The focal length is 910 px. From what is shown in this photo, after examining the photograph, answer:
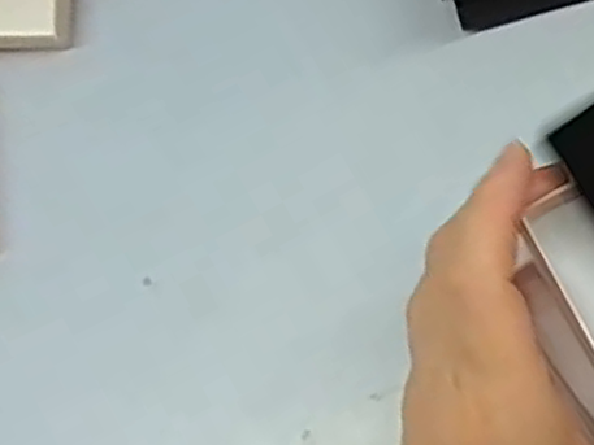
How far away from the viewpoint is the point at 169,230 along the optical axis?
15.26 inches

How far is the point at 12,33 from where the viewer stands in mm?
408

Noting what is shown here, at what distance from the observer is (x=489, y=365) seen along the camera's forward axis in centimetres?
22.1

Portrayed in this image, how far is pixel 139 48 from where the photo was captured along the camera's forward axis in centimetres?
40.8

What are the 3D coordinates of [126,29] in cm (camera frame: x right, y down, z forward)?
(-6.8, -8.2, 41.0)

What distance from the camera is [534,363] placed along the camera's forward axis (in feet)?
0.73

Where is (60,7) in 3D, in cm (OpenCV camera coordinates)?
(-9.3, -9.0, 40.8)

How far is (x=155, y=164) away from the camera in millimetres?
395

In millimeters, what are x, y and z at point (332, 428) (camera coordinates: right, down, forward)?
(15, 75, 352)

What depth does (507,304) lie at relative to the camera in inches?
8.71

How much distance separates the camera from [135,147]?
15.68 inches

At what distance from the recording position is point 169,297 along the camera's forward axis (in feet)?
1.25
